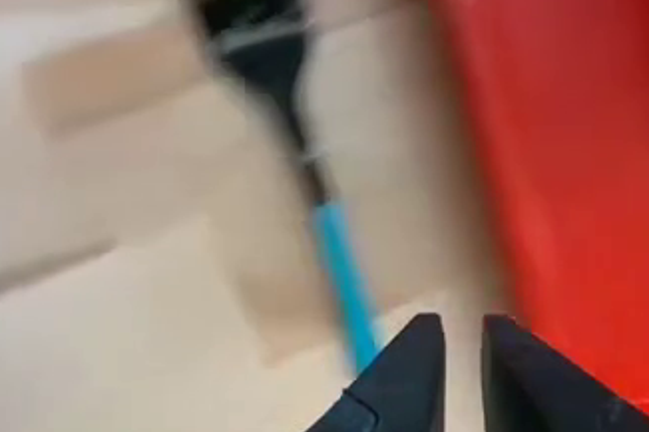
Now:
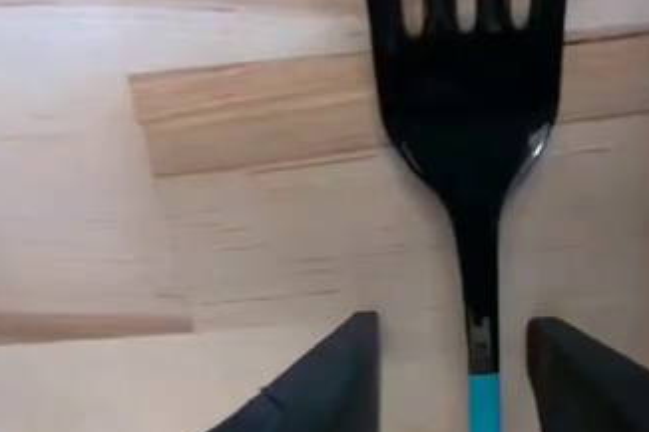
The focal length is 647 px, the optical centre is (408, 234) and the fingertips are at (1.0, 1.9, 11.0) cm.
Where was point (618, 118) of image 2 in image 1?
[339, 29]
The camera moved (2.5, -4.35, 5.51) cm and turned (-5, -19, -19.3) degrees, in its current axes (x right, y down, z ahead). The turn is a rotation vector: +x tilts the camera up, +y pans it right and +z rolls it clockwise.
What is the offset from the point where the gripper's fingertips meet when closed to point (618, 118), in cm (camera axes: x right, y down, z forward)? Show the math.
Same point in image 1: (339, 29)
Lens distortion: small
With the camera's turn undone = (339, 29) rotated by (5, 19, 19.3) degrees = (642, -18)
Disparity in y = -18 - 118 = -136 px
Pixels from centre = -18 - 234 = -252 px
Depth = (focal length * move down - pixels from centre * move ahead) / disparity = (647 * (-4.35) - (-252) * 5.51) / (-136) = (-2814.45 - (-1388.52)) / (-136) = -1425.93 / (-136) = 10.5 cm
Right of the camera = (x - centre x) * depth / focal length = (618 - 408) * 10.5 / 647 = 3.4 cm
Down from the camera = (y - centre y) * depth / focal length = (118 - 234) * 10.5 / 647 = -1.9 cm
Offset = (right, down, depth) - fingertips = (3.4, -1.9, 10.5) - (1.0, 1.9, 11.0) = (2.4, -3.8, -0.5) cm
Between the fingers? no
